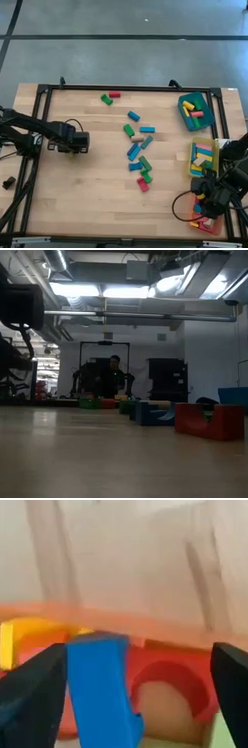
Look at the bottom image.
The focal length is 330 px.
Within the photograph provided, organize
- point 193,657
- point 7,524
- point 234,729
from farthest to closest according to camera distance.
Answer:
point 7,524 > point 193,657 > point 234,729

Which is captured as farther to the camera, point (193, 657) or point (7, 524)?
point (7, 524)

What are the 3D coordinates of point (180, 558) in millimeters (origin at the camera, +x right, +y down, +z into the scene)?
(36, -42, 212)

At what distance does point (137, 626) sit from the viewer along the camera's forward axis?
0.21 metres

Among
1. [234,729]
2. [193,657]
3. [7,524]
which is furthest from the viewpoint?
[7,524]

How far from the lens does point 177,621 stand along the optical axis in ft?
0.72

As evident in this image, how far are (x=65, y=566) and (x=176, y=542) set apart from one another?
7.6cm

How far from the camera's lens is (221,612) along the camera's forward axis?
215 millimetres

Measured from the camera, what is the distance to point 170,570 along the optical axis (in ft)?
0.70

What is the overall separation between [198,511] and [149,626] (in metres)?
0.08

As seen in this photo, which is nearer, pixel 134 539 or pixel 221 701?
pixel 221 701

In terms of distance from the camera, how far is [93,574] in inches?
8.84

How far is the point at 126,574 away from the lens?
0.22m

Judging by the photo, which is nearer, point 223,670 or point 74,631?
point 223,670

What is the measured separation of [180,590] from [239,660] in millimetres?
126

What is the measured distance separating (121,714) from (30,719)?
112mm

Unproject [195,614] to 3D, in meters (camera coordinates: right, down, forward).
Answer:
(0.046, -0.006, 0.218)

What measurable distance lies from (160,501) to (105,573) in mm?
58

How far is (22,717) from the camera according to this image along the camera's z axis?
0.06 m

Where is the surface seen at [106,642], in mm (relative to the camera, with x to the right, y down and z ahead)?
(-9, 9, 170)

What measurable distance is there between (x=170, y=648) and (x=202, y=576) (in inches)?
2.02

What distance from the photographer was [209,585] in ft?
0.70

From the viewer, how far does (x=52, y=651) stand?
95 millimetres
